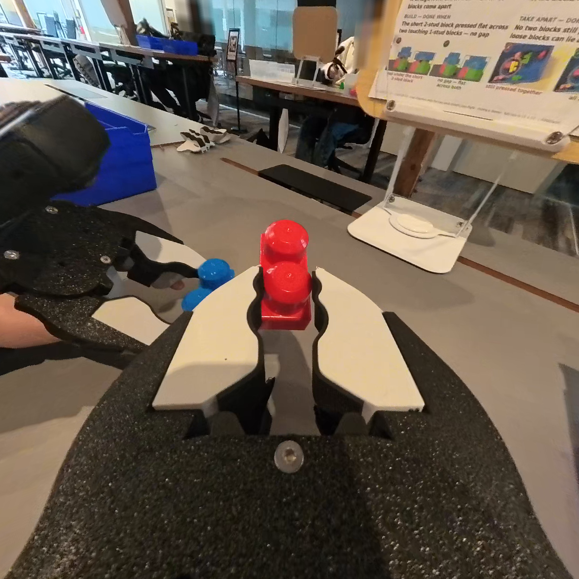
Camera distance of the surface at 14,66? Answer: The depth is 4435 mm.
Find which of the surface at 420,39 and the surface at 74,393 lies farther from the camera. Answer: The surface at 420,39 is more distant.
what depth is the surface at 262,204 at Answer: I'd estimate 453 mm.
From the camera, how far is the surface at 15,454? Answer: 160 mm.
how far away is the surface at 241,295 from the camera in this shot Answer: Estimated at 102 mm.
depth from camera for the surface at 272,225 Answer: It's 147 mm away.
